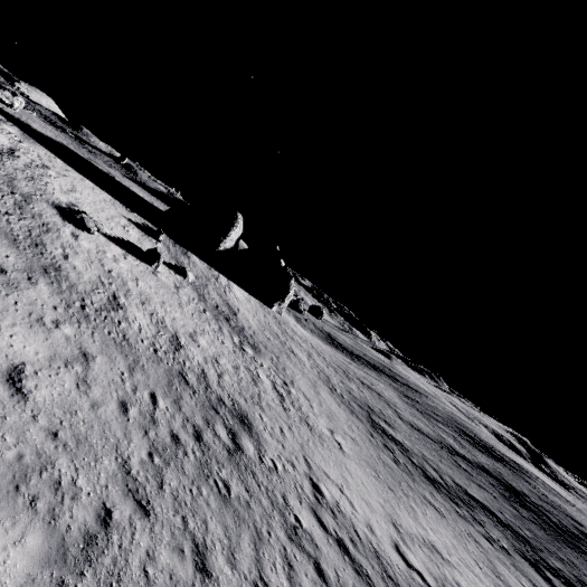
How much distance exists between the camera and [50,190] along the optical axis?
21619mm

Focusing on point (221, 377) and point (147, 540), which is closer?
point (147, 540)

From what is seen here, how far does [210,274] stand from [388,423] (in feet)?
80.0

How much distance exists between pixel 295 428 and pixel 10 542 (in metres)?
15.8

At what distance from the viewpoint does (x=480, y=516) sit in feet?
94.8

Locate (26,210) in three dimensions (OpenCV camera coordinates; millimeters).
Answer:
(-13026, -4031, 17189)

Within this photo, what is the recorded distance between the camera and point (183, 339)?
786 inches

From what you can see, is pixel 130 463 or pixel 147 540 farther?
pixel 130 463

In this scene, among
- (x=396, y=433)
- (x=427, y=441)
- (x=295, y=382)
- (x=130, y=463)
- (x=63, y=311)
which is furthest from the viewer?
(x=427, y=441)

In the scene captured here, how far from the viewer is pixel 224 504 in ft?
36.6

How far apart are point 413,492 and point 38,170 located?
32493 millimetres

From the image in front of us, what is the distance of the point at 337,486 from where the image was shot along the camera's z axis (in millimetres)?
17966

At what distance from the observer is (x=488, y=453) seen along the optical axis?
54298 millimetres

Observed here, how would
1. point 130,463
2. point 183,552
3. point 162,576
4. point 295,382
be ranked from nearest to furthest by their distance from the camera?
point 162,576
point 183,552
point 130,463
point 295,382

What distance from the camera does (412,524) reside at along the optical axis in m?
19.9

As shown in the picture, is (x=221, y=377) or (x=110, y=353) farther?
(x=221, y=377)

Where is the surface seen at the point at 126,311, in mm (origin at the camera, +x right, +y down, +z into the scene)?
(-8072, 864, 17311)

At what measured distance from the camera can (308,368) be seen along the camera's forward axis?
36.1 meters

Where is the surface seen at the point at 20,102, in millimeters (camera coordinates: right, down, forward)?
(-23176, -16230, 29592)

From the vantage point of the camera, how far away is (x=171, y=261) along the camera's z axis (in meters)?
30.9

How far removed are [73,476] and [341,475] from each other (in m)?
14.6

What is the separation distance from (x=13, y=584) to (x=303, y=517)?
9.85 meters

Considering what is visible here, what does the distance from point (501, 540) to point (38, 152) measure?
144 feet
